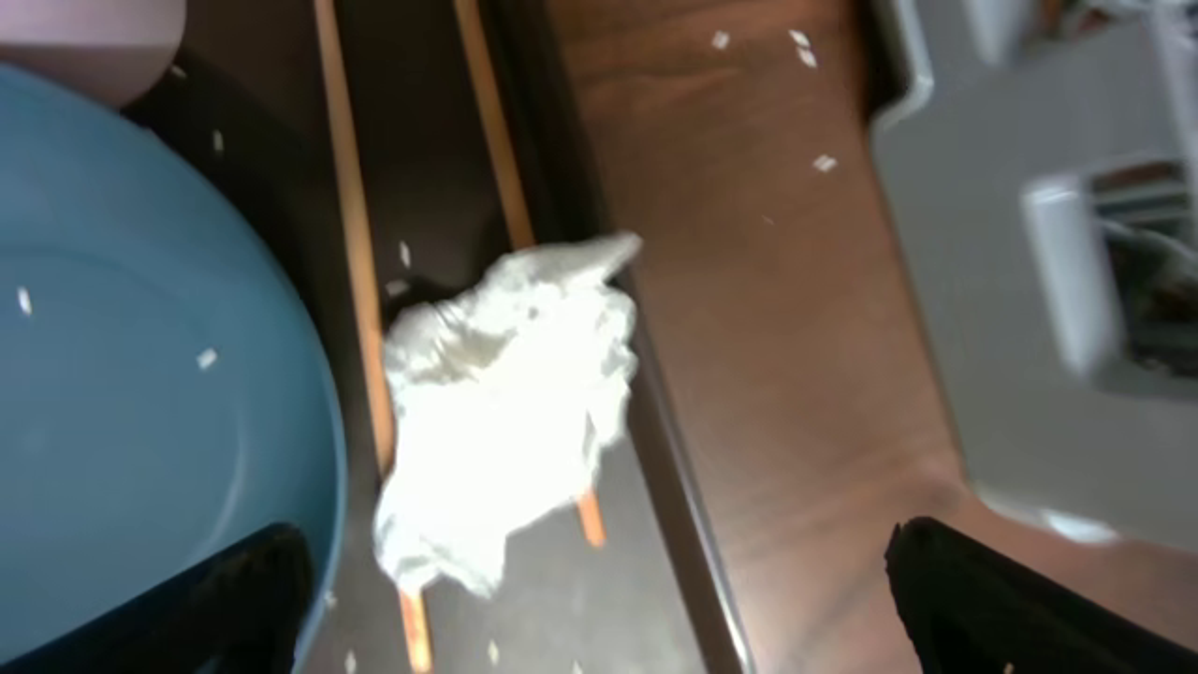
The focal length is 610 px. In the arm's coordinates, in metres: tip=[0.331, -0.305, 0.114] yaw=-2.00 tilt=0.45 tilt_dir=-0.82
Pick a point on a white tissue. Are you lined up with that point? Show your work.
White tissue: pixel (510, 362)
Spot straight below the gripper: (544, 436)
Gap right in the image ≈ -0.010 m
Gap up in the image ≈ 0.023 m
Image right, in the arm's axes = (cos(yaw), sin(yaw)) = (cos(-2.00), sin(-2.00)) = (-0.416, -0.909)
Image up, in the arm's axes = (-sin(yaw), cos(yaw)) = (0.909, -0.416)
Move = gap right × image right + gap up × image up = -0.010 × (-0.416, -0.909) + 0.023 × (0.909, -0.416) = (0.025, 0.000) m
New position = tip + move = (0.331, -0.305) + (0.025, 0.000) = (0.356, -0.305) m
Length of the move = √(0.025² + 0.000²) = 0.025 m
Lined up (within 0.02 m)? 0.025 ≥ 0.02, so no
